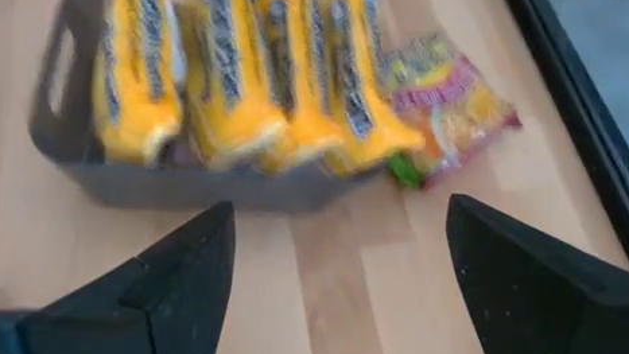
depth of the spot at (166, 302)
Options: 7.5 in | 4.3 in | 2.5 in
2.5 in
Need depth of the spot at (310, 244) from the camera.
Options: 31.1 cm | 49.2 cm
31.1 cm
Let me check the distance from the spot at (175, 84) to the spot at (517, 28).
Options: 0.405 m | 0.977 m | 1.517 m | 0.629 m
0.405 m
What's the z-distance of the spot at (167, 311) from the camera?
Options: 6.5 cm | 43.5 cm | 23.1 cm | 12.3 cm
6.5 cm
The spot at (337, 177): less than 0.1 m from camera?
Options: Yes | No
No
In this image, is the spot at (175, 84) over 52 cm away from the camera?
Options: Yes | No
No
